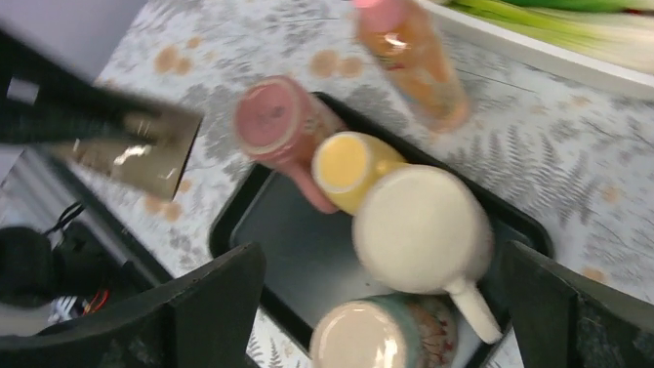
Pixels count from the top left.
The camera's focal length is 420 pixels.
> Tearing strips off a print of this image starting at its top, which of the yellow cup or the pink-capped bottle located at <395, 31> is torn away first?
The pink-capped bottle.
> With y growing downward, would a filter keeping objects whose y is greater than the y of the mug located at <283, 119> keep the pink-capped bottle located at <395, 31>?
No.
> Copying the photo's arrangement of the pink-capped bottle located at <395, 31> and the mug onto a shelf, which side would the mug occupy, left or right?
Left.
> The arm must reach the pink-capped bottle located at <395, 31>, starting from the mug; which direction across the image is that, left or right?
Right.
